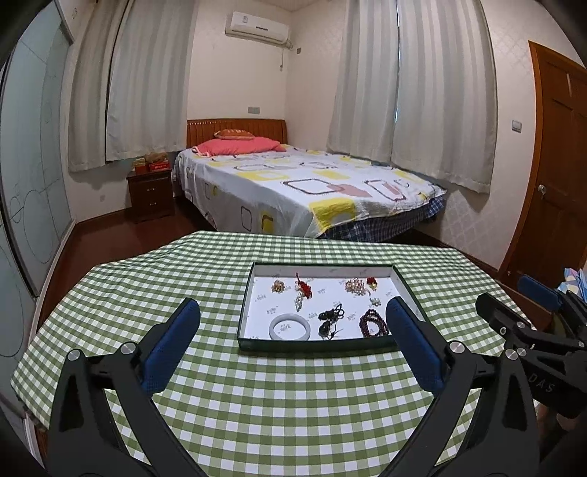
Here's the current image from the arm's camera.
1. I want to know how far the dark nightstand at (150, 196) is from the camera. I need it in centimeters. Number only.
184.9
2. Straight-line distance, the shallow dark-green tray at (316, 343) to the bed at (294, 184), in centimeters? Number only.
77.9
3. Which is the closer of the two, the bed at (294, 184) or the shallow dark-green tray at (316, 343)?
shallow dark-green tray
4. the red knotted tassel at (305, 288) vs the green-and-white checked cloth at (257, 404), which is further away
red knotted tassel
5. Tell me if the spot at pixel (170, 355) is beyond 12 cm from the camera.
no
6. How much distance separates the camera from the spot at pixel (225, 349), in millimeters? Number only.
318
